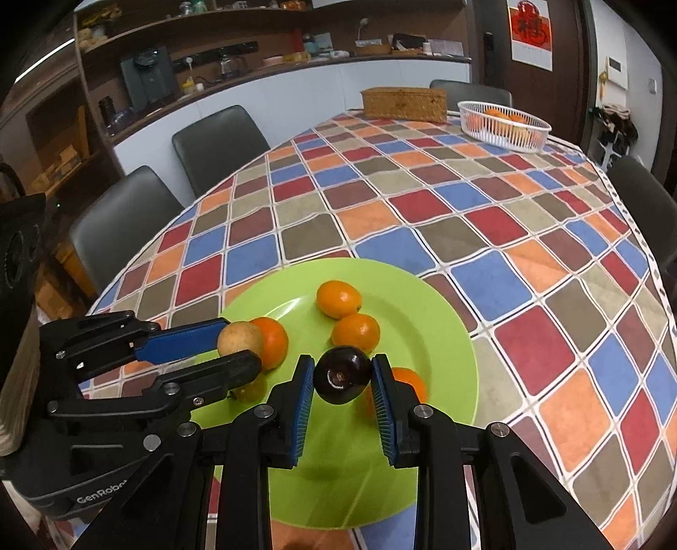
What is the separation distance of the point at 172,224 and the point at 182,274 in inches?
7.61

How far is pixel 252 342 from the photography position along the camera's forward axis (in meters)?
0.13

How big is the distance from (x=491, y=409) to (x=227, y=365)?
0.17m

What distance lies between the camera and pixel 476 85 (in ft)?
2.32

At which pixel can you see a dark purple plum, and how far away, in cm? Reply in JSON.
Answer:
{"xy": [342, 375], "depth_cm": 11.1}

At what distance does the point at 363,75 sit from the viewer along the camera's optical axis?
4.347 feet

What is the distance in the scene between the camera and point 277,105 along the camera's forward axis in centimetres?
106.1

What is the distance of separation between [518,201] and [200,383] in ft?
1.38

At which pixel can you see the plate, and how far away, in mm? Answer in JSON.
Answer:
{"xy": [423, 296], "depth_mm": 203}

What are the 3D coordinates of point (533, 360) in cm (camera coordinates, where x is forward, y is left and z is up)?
(16.6, -15.6, -5.6)

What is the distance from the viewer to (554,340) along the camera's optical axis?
0.561 ft

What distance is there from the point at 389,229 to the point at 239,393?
0.23 m

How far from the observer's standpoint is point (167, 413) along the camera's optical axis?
73 millimetres

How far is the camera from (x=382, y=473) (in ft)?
0.42

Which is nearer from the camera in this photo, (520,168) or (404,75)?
(520,168)

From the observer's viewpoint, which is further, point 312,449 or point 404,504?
point 312,449

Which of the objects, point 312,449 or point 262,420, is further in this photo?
point 312,449

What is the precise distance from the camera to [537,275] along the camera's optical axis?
219 mm

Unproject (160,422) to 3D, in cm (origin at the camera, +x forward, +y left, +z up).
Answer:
(6.9, 6.6, -4.7)
